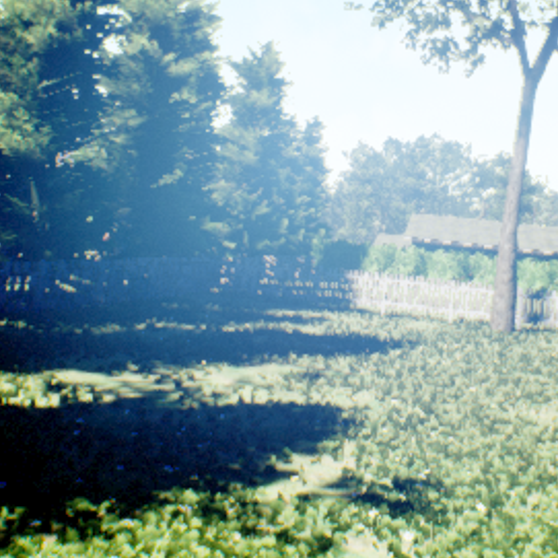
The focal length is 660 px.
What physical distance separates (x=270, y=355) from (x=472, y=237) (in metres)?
41.2

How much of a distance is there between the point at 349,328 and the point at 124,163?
9196 millimetres

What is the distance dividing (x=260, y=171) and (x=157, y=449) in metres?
32.0

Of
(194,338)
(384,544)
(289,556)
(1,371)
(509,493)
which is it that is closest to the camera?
(289,556)

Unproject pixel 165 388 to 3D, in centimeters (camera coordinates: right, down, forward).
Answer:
(-142, 135, 993)

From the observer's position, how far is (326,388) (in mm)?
10451

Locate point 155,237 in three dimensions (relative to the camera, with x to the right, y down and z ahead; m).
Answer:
(-3.98, -1.60, 23.64)

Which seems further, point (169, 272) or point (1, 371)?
point (169, 272)

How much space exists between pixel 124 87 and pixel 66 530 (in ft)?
62.2

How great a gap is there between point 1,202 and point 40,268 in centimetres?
288

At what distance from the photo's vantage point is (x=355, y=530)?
5.69 metres

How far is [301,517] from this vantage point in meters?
5.79

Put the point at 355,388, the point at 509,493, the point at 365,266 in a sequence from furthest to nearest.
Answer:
the point at 365,266 → the point at 355,388 → the point at 509,493

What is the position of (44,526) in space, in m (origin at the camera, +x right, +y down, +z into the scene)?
(-1.54, 1.61, 5.45)

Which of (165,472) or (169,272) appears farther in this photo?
(169,272)

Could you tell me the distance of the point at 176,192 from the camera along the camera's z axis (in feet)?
71.7

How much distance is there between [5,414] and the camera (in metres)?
8.18

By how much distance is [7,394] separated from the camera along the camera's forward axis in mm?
8864

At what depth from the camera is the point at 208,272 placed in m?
26.3

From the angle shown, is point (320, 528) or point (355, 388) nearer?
point (320, 528)

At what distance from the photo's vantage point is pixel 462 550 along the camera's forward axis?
5.31 meters

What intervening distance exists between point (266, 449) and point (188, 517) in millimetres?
2016

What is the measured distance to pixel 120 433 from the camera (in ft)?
25.4
